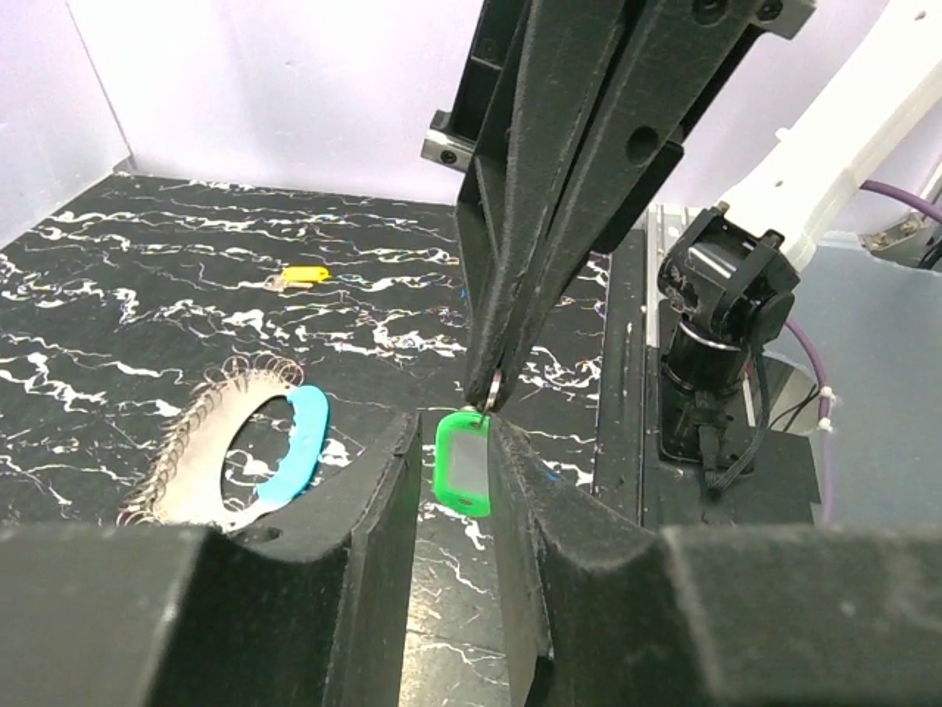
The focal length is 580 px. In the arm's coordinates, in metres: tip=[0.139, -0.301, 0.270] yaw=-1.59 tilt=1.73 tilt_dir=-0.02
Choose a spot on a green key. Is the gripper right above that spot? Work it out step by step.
Green key: pixel (461, 463)
Where the gripper would land: (453, 458)
Error right in the picture ≈ 0.002 m
Error up in the picture ≈ 0.000 m
Picture right, in the arm's axes = (cos(yaw), sin(yaw)) = (cos(-1.59), sin(-1.59)) = (-0.019, -1.000)
Picture up, in the arm's axes = (-sin(yaw), cos(yaw)) = (1.000, -0.019)
Move = error right × picture right + error up × picture up = 0.002 × (-0.019, -1.000) + 0.000 × (1.000, -0.019) = (0.000, -0.002) m
Goal = tip + move = (0.139, -0.301) + (0.000, -0.002) = (0.139, -0.303) m
Distance to move = √(0.000² + (-0.002)²) = 0.002 m
Lined up (within 0.02 m)? 0.002 < 0.02, so yes
